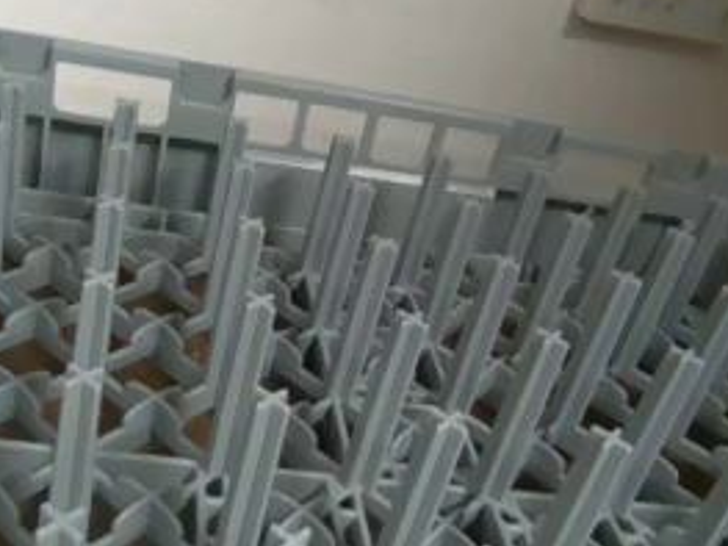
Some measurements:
- the surface at (328, 273) depth value: 43.4 cm
- straight-line distance the surface at (458, 175) to the surface at (328, 273): 13.6 cm
- the surface at (654, 458) distance to camera: 37.1 cm
- the surface at (6, 342) distance from lens: 36.9 cm
- which farther the surface at (435, 491) or the surface at (220, 489): The surface at (220, 489)
- farther one between the surface at (458, 175) and the surface at (449, 278): The surface at (458, 175)
- point-to-point distance the surface at (435, 491)–the surface at (220, 489): 9.3 cm
